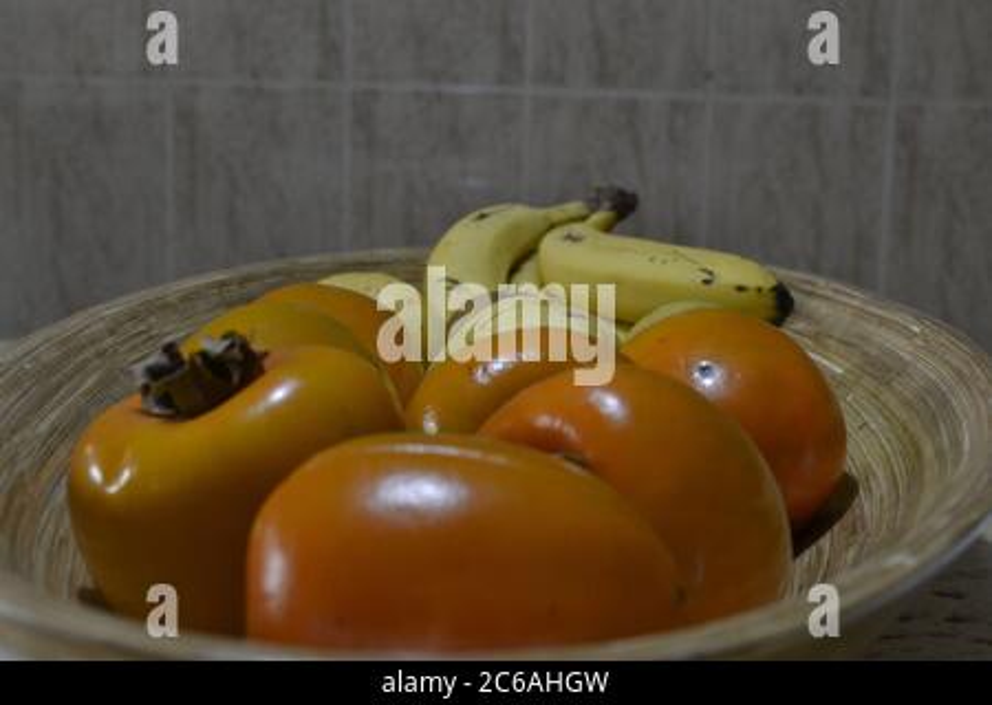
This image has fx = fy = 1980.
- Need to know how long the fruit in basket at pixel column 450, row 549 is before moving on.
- About 3.3 inches
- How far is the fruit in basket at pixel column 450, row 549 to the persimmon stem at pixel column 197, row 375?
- About 3.2 inches
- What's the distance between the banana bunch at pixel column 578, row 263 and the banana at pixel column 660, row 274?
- About 1.3 inches
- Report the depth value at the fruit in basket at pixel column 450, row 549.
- About 15.6 inches
